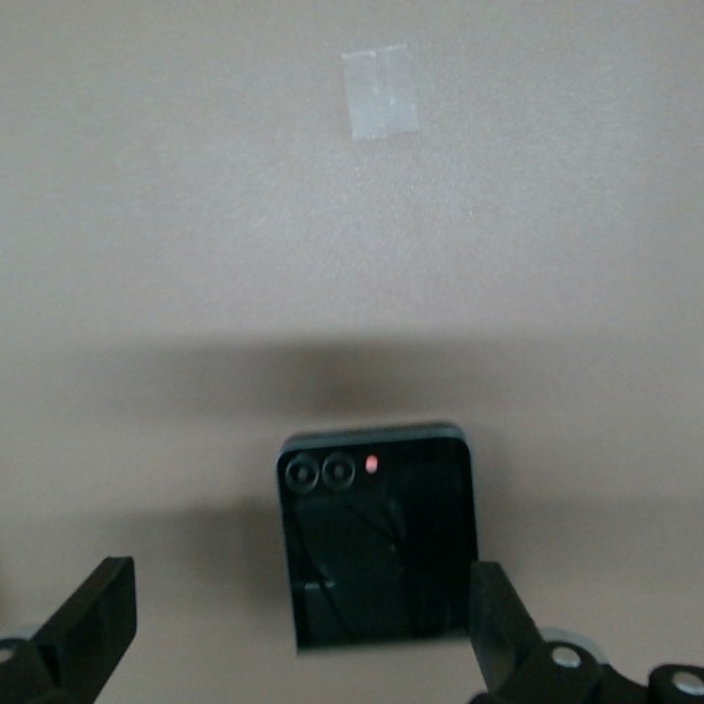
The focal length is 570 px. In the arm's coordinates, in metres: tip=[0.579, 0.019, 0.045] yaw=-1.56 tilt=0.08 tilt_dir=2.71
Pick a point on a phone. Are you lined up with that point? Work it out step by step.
Phone: at (376, 541)
Where the gripper would land: (315, 514)
Gap right in the image ≈ 0.022 m
Gap up in the image ≈ -0.010 m
Image right, in the arm's axes = (cos(yaw), sin(yaw)) = (cos(-1.56), sin(-1.56)) = (0.011, -1.000)
Image up, in the arm's axes = (-sin(yaw), cos(yaw)) = (1.000, 0.011)
Move = gap right × image right + gap up × image up = 0.022 × (0.011, -1.000) + (-0.010) × (1.000, 0.011) = (-0.010, -0.022) m
Goal = tip + move = (0.579, 0.019) + (-0.010, -0.022) = (0.569, -0.003) m
Length of the move = √((-0.010)² + (-0.022)²) = 0.024 m
Lined up (within 0.02 m)? 0.024 ≥ 0.02, so no
